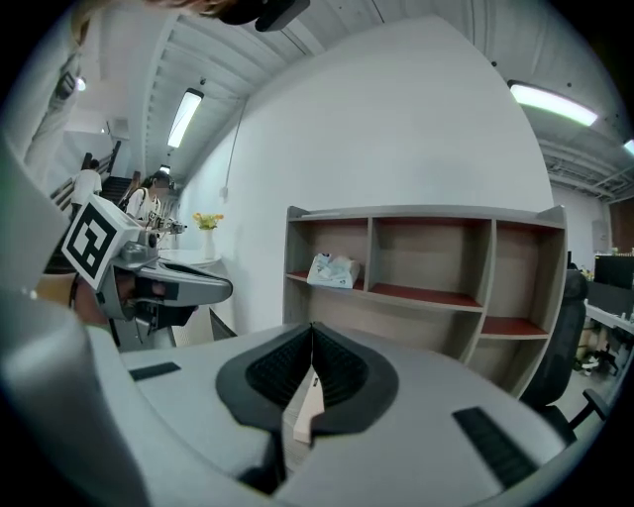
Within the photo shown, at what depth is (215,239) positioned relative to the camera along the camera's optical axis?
4.402ft

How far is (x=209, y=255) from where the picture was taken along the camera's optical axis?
3.017 ft

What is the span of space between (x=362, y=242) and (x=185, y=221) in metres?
3.475

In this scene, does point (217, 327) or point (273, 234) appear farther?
point (217, 327)

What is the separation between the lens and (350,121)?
540 mm

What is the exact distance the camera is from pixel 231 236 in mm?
1125

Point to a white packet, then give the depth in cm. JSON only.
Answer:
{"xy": [332, 270], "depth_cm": 45.4}

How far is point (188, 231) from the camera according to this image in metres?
2.228

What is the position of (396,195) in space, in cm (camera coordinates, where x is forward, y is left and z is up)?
(45.6, -27.6, 18.6)

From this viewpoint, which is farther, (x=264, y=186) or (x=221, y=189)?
(x=221, y=189)

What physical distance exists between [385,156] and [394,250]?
343 mm

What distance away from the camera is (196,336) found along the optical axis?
77.6cm

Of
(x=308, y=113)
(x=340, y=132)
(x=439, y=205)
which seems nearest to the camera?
(x=439, y=205)

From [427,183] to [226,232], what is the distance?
138.6 centimetres

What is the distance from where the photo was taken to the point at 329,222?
20.89 inches

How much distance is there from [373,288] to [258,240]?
0.742 metres

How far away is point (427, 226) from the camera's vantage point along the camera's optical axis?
40.4cm

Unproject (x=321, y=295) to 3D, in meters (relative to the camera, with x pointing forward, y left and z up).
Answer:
(0.623, -0.025, -0.195)
